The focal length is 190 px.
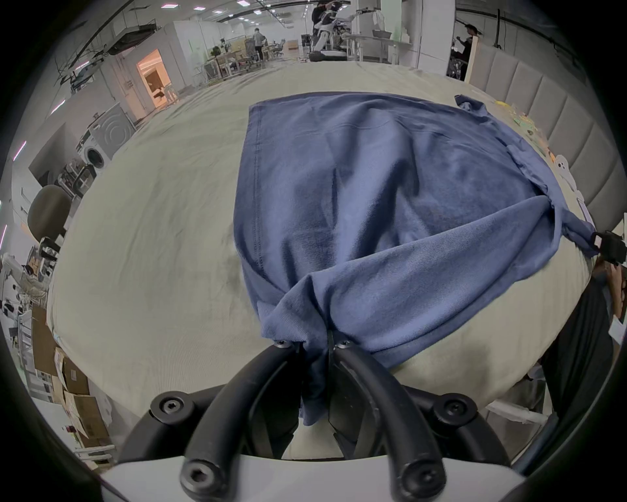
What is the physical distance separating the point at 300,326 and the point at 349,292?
0.033 meters

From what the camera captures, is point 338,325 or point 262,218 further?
point 262,218

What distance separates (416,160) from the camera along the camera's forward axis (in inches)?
6.20

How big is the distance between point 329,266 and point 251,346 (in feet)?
0.238

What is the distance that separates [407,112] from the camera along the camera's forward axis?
21.6 centimetres

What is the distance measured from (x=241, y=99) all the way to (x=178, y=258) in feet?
1.261

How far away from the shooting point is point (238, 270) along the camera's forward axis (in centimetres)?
12.6

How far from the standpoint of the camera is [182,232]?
0.145 metres

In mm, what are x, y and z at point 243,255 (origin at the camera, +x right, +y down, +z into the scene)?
(-50, 3, 127)

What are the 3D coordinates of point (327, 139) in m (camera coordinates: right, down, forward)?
(0.015, -0.117, 0.172)

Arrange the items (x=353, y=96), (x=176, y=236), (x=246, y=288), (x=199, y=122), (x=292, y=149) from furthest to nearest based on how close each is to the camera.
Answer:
(x=199, y=122) > (x=353, y=96) > (x=292, y=149) > (x=176, y=236) > (x=246, y=288)

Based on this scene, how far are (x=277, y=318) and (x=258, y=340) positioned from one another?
0.027 meters

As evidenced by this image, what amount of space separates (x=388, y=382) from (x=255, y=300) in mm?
91

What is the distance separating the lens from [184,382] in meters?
0.092

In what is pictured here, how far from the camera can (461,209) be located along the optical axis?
0.130m

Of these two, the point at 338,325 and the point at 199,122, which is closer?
the point at 338,325

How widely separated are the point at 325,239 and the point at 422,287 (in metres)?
0.071

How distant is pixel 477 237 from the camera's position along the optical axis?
100mm

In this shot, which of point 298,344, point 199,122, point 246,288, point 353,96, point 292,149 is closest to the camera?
point 298,344

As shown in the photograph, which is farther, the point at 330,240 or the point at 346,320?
the point at 330,240

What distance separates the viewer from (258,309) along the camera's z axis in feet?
0.361

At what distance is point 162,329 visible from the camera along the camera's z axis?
0.360 ft

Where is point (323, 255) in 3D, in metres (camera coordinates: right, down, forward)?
(0.007, 0.002, 0.122)
